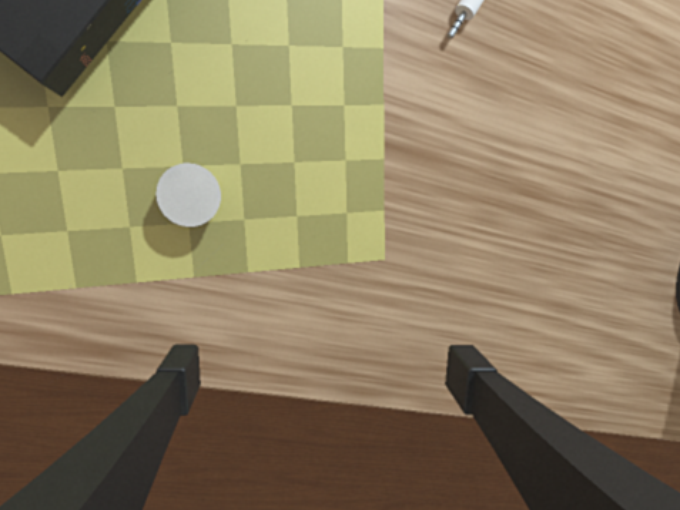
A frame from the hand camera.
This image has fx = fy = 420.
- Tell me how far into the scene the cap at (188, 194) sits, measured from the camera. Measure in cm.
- The cap at (188, 194) sits about 17.7 centimeters away.
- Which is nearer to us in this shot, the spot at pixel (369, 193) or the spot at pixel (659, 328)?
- That's the spot at pixel (369, 193).
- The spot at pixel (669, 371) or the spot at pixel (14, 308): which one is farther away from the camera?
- My answer is the spot at pixel (669, 371).
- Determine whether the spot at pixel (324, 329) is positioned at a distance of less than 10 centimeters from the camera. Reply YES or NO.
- NO.
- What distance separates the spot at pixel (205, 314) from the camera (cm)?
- Maybe 20.5 centimeters.
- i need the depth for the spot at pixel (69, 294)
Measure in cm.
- The spot at pixel (69, 294) sits about 18.3 centimeters away.
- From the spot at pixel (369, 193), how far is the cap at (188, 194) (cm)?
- 9.3 centimeters or so.
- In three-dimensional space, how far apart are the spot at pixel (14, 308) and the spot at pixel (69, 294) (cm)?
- That's roughly 2.4 centimeters.
